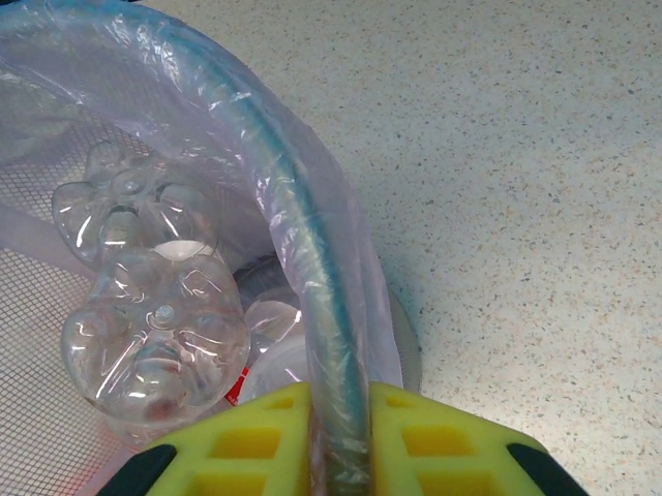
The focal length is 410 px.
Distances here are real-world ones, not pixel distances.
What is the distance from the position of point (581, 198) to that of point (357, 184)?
18.9cm

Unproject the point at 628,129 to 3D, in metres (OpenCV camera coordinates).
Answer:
(0.236, -0.098, 0.320)

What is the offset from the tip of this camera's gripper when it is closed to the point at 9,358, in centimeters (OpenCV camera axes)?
(-15.9, 1.7, 10.2)

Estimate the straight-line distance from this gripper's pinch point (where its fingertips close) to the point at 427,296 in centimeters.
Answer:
26.4

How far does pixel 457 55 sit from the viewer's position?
382mm

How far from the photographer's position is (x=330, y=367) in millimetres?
80

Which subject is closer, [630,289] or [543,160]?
[630,289]

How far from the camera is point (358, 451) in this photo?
0.078m

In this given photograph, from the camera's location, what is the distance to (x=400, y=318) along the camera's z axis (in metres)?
0.342

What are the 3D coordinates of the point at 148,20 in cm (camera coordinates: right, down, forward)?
(-4.8, -6.0, 10.4)

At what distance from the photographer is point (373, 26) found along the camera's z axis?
41.9cm

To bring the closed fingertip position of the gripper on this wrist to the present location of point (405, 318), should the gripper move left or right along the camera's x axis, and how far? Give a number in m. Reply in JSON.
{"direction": "right", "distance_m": 0.061}

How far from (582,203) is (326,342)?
1.041ft

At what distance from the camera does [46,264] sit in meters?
0.214

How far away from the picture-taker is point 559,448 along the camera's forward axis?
0.955 ft

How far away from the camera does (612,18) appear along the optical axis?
0.342 m

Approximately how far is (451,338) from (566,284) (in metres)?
0.097

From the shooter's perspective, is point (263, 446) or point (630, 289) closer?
point (263, 446)

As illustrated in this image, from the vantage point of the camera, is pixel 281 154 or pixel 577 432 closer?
pixel 281 154

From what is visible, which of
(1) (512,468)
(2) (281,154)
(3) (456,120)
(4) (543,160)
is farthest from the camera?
(3) (456,120)

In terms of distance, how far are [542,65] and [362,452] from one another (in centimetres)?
38.6

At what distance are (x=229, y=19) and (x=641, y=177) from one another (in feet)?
1.531

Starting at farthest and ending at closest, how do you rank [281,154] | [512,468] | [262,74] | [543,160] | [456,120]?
[262,74]
[456,120]
[543,160]
[281,154]
[512,468]

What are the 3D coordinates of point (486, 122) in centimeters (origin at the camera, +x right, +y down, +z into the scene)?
(13.7, -11.6, 35.9)

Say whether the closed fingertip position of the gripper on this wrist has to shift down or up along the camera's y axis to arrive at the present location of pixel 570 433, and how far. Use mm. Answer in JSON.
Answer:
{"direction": "down", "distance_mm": 97}

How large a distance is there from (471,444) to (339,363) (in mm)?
28

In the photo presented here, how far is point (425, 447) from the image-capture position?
0.072m
